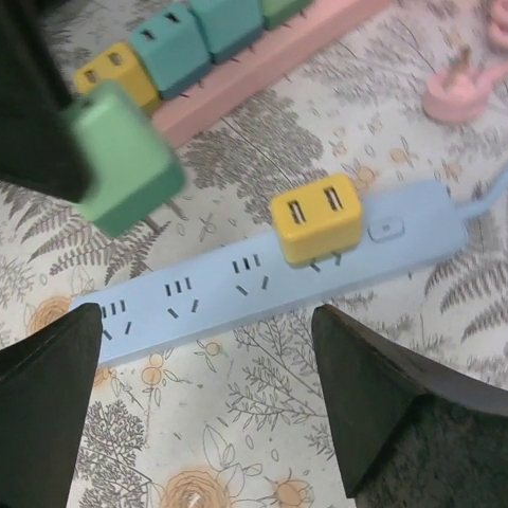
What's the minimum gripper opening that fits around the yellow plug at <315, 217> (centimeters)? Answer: about 4.0 centimeters
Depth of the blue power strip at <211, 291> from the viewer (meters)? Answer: about 0.262 meters
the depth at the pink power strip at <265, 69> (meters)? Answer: about 0.312 meters
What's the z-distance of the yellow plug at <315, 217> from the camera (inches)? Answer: about 8.4 inches
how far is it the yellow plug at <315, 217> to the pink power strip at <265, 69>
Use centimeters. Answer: about 14.9 centimeters
